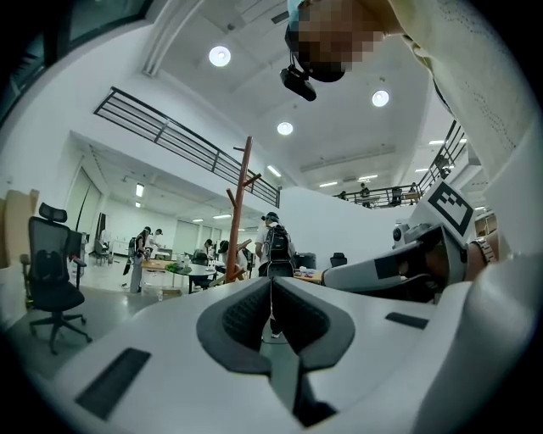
Point <229, 122> appears at a camera distance of 3.84 meters.
The real-world distance between point <229, 122> and point <228, 180> is approximately 2.34 meters.
The estimated depth of point <196, 149> from the camera is 2.81 meters.
